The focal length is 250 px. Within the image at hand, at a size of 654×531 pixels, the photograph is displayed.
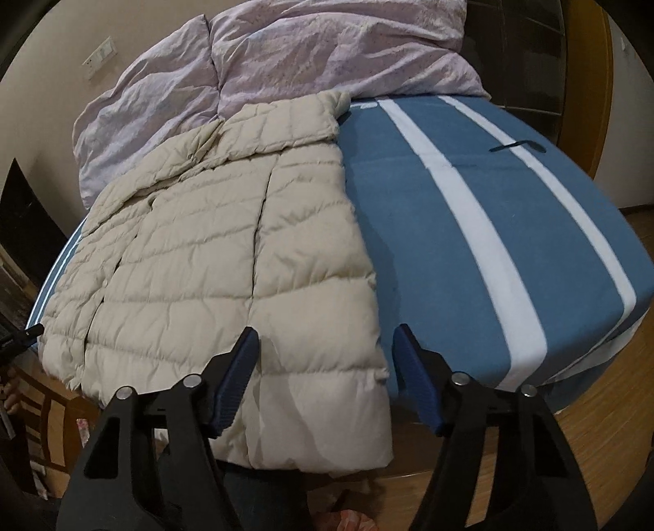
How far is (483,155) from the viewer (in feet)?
0.743

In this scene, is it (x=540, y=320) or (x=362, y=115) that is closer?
(x=540, y=320)

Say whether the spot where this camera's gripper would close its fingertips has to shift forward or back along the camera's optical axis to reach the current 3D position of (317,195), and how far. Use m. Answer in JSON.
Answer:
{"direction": "forward", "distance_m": 0.037}

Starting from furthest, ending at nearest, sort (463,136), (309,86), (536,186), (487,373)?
(309,86) → (463,136) → (536,186) → (487,373)

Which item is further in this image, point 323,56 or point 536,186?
point 323,56

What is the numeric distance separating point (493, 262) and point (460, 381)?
4.31 inches

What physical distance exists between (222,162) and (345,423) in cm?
31.1

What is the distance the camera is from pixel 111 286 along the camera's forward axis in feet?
0.618

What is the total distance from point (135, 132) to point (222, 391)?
0.746 metres

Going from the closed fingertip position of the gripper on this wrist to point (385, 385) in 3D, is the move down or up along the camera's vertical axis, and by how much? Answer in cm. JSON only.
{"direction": "down", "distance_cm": 2.0}

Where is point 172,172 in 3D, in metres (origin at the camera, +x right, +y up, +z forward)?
(-0.221, 0.133, 0.295)

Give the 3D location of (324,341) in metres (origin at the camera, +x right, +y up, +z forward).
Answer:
(-0.001, -0.035, 0.111)

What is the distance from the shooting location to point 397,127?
30.4cm

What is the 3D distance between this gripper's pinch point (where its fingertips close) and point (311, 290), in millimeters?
25

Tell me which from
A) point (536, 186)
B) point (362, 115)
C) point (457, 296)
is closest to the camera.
point (457, 296)

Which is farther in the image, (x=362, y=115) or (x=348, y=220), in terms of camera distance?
(x=362, y=115)

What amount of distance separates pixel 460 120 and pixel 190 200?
1.267ft

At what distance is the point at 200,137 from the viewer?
1.073 feet

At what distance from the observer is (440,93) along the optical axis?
398 millimetres

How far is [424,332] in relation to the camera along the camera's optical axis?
0.129 meters

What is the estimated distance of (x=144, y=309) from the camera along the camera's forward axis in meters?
0.155

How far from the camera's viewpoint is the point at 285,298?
133 mm

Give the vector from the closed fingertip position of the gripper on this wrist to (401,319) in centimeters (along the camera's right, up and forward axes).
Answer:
(4.2, 0.6, 0.8)

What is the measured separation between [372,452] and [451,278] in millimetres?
111

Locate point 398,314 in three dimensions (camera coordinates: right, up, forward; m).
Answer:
(0.041, -0.028, 0.139)

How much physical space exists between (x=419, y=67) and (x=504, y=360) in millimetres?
525

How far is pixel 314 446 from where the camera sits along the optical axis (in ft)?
0.300
